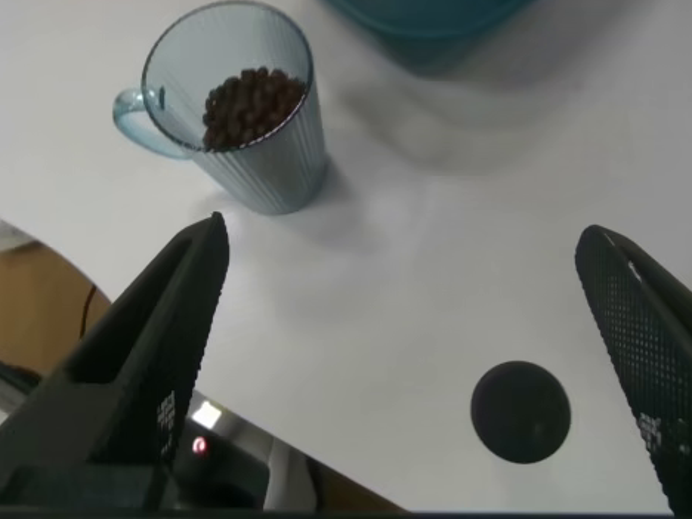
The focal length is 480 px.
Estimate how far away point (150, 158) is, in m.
0.343
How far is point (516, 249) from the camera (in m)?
0.313
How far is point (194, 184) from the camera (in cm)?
33.7
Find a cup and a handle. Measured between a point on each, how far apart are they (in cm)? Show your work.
Cup: pixel (232, 37), depth: about 25.6 cm
Handle: pixel (130, 102), depth: about 25.2 cm
Gap across the image: about 6.4 cm
Depth gap = 25.6 - 25.2 = 0.4 cm
Total distance = sqrt(gap across the image^2 + depth gap^2) = sqrt(6.4^2 + 0.4^2) = 6.4 cm
